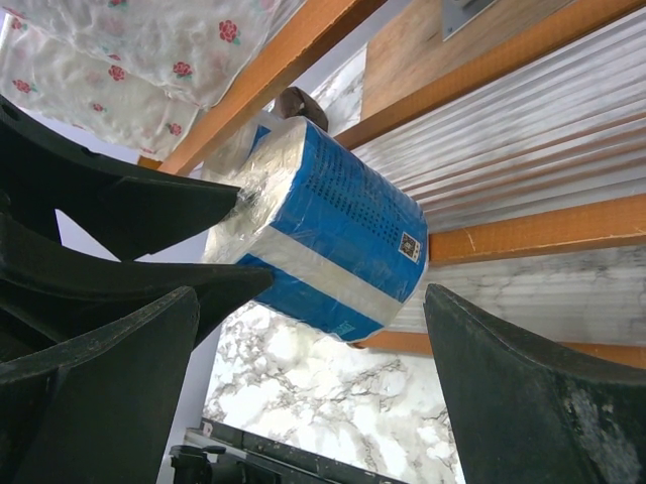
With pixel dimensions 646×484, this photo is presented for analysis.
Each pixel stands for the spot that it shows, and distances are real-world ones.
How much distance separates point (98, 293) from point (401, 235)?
0.152m

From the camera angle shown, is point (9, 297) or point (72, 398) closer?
point (72, 398)

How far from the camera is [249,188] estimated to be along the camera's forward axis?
21.9 centimetres

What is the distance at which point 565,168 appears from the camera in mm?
356

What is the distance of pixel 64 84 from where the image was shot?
244mm

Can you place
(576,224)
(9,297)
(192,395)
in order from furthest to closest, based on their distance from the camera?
(192,395) > (576,224) > (9,297)

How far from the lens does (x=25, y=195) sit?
16.5 centimetres

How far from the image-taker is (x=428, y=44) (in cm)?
56.8

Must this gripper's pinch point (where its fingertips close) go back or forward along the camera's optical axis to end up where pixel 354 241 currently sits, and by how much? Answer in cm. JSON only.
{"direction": "forward", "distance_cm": 5.7}

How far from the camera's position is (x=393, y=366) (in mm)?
446

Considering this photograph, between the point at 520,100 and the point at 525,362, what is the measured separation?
424 millimetres

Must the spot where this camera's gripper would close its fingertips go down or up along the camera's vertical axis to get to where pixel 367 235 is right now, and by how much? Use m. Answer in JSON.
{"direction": "up", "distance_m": 0.024}

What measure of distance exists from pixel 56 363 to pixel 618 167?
39.0 centimetres

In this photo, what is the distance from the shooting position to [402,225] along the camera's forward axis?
22.7 cm

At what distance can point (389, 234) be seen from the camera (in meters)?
0.218

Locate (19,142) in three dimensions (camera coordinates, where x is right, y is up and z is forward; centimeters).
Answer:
(-11.8, 3.9, 15.1)

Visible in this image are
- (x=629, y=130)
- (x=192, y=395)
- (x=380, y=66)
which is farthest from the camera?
(x=192, y=395)

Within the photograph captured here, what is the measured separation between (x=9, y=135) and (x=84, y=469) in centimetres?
13.1

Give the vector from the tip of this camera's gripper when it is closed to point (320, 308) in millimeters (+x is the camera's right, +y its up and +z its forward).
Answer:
(3, -16, 73)

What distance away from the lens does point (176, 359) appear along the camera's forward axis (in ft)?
0.416

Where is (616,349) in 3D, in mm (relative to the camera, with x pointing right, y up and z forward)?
(199, -72, 267)

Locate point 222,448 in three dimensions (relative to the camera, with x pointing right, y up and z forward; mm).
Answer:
(-179, -355, 682)

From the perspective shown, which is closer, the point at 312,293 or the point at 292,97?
the point at 312,293

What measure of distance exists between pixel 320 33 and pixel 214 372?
0.805 m

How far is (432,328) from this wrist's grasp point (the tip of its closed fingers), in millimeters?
46

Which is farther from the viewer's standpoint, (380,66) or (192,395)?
(192,395)
